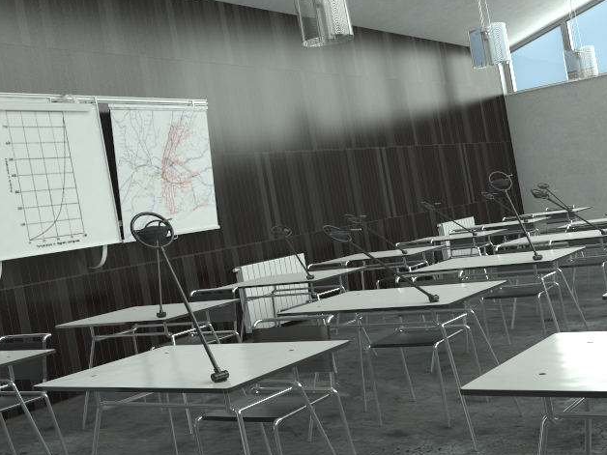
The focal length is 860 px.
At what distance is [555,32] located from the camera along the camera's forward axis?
14.0m

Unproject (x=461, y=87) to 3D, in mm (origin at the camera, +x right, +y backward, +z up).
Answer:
(2341, -12891, 2083)

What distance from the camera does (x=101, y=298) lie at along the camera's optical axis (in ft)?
21.5

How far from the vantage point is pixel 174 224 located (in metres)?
7.23

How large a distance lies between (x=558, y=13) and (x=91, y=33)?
891 centimetres

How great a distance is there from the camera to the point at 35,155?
5925 millimetres

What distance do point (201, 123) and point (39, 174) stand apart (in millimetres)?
1983

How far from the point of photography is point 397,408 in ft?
15.3

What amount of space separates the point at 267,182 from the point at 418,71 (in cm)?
409

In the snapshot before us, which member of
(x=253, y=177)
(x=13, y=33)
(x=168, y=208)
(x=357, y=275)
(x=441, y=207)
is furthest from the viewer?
(x=441, y=207)

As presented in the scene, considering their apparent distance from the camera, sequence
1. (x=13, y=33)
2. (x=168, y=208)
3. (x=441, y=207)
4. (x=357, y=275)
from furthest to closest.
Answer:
(x=441, y=207) → (x=357, y=275) → (x=168, y=208) → (x=13, y=33)

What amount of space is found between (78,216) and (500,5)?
25.8 feet

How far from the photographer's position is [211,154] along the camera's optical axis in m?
7.87

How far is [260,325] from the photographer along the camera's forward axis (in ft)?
26.3

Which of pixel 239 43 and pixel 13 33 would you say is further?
pixel 239 43

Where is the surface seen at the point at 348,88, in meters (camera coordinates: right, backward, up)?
(0.53, -10.13, 1.64)

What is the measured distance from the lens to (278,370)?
2659 mm

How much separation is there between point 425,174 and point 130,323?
24.1 feet

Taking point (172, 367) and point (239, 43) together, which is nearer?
point (172, 367)

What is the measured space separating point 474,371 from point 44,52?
12.8ft

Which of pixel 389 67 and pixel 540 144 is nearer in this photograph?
pixel 389 67

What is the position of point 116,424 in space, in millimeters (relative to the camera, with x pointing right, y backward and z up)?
(-1139, -5167, -1202)

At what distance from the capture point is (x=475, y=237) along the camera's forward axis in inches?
323
